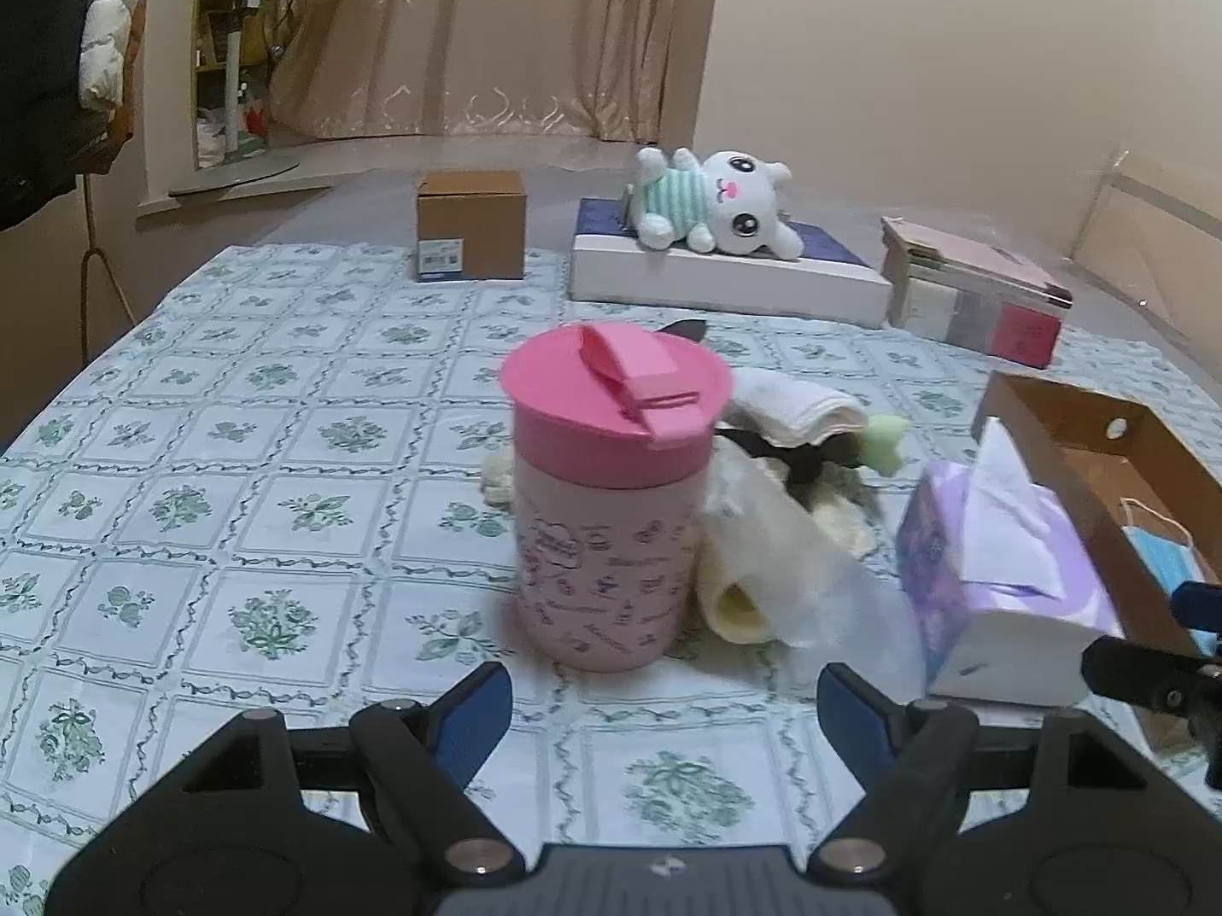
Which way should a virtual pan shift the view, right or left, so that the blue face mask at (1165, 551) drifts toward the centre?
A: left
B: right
B

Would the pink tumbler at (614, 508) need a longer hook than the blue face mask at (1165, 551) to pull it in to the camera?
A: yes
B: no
B

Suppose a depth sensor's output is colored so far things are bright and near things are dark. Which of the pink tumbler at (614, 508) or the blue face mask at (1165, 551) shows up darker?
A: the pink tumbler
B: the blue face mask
A

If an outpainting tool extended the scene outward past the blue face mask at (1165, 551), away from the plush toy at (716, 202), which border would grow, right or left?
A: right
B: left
A

